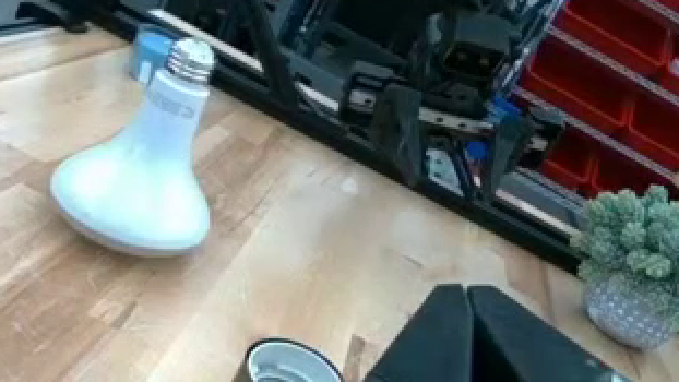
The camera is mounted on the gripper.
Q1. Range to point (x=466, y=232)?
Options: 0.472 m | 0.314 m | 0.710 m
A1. 0.710 m

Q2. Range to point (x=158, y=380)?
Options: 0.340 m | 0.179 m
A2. 0.340 m

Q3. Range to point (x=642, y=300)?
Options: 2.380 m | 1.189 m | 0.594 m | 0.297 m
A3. 0.594 m

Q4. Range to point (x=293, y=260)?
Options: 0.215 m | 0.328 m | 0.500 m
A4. 0.500 m

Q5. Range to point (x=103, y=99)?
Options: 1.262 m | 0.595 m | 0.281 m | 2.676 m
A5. 0.595 m

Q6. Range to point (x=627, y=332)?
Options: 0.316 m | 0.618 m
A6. 0.618 m

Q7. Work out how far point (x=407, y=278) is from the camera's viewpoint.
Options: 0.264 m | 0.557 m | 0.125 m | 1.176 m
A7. 0.557 m

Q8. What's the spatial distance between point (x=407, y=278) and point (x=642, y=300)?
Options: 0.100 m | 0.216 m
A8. 0.216 m

